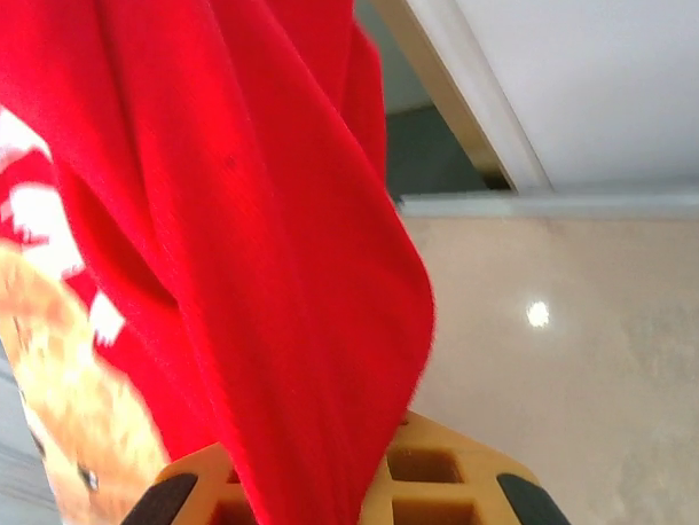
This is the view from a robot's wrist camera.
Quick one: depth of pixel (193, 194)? roughly 6.2cm
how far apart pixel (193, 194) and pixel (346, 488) roughly 4.5cm
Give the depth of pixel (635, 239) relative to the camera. roughly 51.7cm
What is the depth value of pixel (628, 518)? roughly 36.5cm
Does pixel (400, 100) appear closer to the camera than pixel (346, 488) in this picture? no
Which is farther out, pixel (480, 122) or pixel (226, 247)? pixel (480, 122)
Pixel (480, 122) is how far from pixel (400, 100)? roughly 253.4cm
